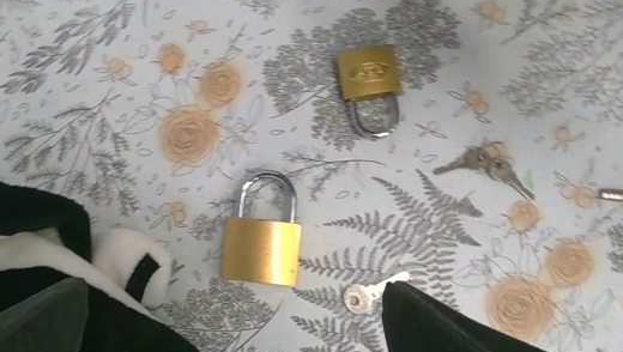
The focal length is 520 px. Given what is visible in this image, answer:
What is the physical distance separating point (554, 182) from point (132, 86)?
28.1 cm

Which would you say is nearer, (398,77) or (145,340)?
(145,340)

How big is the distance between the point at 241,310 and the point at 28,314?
0.229m

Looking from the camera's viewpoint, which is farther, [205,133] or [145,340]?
[205,133]

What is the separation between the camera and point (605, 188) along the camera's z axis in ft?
1.132

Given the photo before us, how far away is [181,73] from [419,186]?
0.174 metres

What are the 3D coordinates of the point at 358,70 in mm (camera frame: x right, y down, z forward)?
(28, -66, 340)

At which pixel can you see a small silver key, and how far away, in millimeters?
(370, 293), 327 millimeters

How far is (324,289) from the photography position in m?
0.328

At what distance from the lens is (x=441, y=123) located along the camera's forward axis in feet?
1.143

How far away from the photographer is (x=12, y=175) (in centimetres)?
33.3

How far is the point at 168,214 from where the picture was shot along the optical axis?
1.089 feet

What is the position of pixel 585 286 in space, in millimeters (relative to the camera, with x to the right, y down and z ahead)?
(166, 69, 334)

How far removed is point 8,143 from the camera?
0.336 metres

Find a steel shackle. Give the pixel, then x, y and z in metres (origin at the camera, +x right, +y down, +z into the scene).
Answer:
(291, 202), at (-0.014, 0.018, 0.332)

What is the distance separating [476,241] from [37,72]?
1.034 feet

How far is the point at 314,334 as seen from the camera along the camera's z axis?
0.323 m

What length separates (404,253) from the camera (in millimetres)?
334

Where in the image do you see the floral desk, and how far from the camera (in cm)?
(91, 0), 35.5 cm
